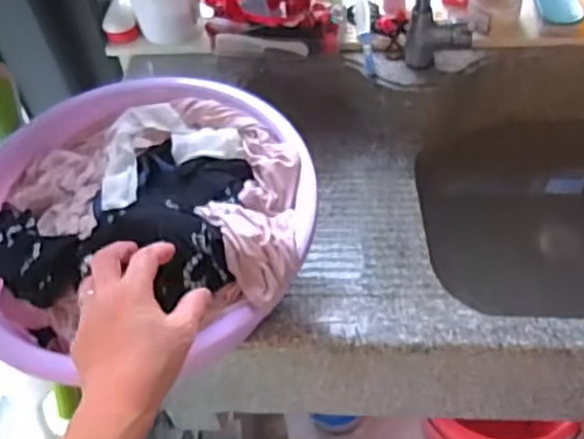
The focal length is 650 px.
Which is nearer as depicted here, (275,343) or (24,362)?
(24,362)

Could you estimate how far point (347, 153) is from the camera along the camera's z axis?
1.081 meters

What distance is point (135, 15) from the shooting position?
1083mm

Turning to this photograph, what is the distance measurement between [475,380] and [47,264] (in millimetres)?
539

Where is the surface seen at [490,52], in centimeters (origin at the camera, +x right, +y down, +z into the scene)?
(32.3, -27.3, 104.4)

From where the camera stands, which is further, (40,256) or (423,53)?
(423,53)

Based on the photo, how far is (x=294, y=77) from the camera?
1122 millimetres

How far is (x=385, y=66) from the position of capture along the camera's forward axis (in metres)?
1.041

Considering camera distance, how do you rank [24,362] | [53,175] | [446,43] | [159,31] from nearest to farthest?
[24,362] → [53,175] → [446,43] → [159,31]

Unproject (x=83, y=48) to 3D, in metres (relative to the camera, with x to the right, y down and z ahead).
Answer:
(-0.365, -0.301, 1.134)

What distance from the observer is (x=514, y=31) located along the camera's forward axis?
105.8 centimetres

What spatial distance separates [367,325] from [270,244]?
23.3 cm

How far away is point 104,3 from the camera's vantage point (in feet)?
3.623

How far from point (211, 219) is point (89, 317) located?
175 millimetres

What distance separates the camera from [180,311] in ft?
1.632

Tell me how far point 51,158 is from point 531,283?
69.7cm

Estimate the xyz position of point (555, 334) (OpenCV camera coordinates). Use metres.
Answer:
(0.303, 0.130, 0.750)

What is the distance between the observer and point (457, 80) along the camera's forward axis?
101.2 centimetres

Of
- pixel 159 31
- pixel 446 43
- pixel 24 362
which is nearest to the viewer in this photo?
pixel 24 362

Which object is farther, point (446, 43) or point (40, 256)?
point (446, 43)

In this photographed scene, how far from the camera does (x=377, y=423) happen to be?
57.44 inches

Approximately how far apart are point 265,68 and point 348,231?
0.360m

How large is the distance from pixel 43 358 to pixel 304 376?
34.9 cm
